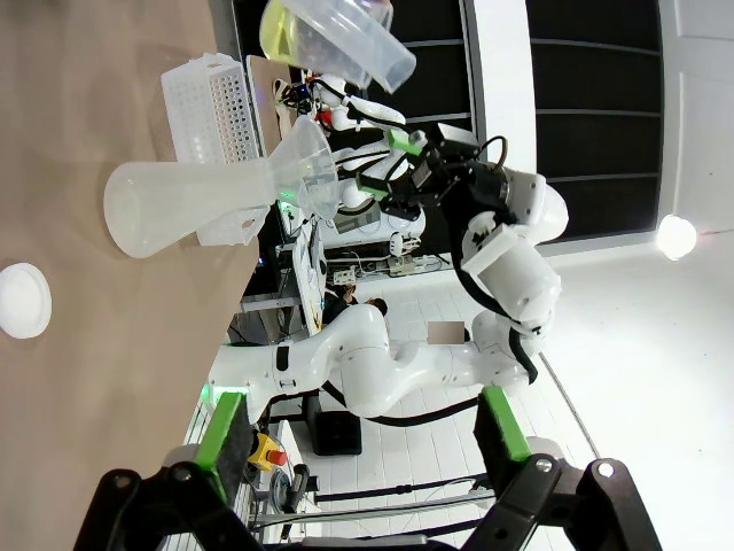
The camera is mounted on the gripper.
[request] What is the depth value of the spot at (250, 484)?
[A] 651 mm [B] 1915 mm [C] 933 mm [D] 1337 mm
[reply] C
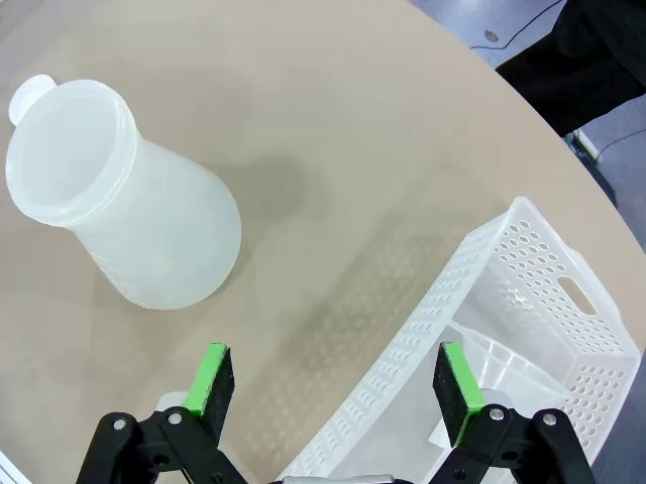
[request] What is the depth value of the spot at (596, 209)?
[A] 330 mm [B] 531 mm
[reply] A
